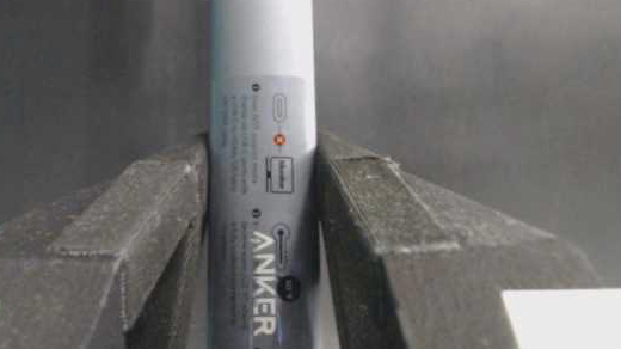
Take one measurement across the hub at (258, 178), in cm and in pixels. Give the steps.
True size ≈ 1.9 cm
Edge pixels: (209, 178), (311, 178)
Size in pixels = 311 − 209 = 102 px
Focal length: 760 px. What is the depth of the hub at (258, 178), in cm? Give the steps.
Depth = focal length × true size / size in pixels = 760 × 1.9 / 102 = 14.2 cm
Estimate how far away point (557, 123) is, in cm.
27.9
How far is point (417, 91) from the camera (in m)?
0.277
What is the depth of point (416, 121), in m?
0.276
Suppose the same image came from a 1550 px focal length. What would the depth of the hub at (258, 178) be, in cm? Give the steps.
Depth = focal length × true size / size in pixels = 1550 × 1.9 / 102 = 28.9 cm
